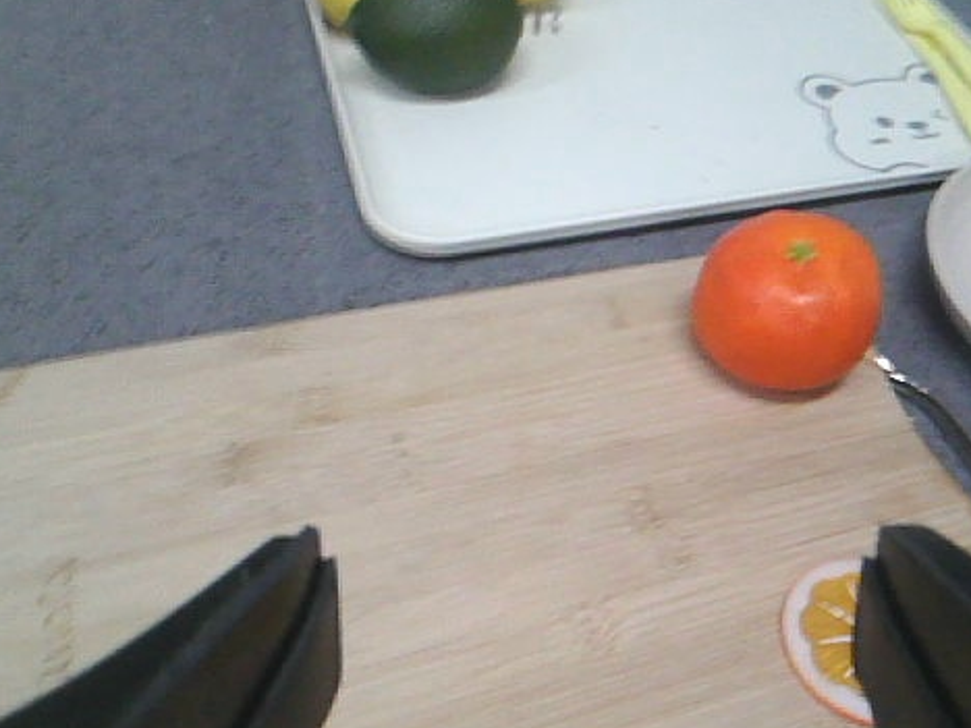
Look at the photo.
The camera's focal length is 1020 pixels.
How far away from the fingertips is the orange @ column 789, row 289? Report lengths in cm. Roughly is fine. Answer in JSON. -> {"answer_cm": 27}
